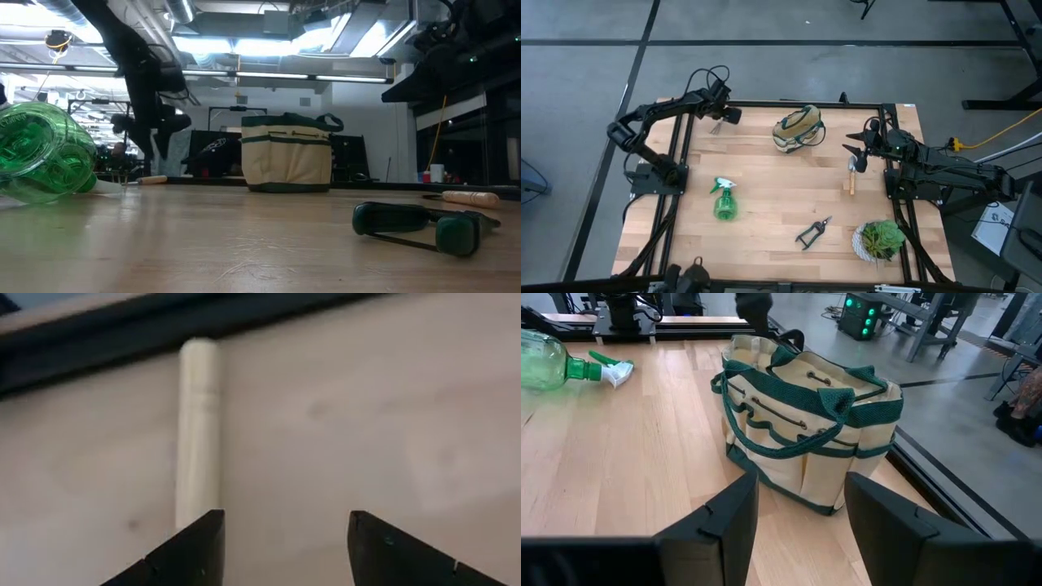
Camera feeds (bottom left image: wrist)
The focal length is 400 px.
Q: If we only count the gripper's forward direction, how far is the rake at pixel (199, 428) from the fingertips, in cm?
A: 5.9 centimeters
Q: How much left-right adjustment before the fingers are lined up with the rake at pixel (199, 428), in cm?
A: left: 3.1 centimeters
